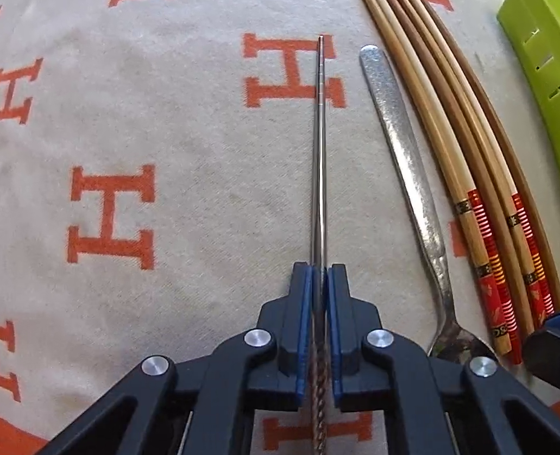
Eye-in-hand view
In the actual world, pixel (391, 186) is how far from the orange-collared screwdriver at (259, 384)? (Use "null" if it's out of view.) null
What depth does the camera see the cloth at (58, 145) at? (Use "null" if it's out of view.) 0.138 m
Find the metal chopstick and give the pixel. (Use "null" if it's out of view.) (320, 145)
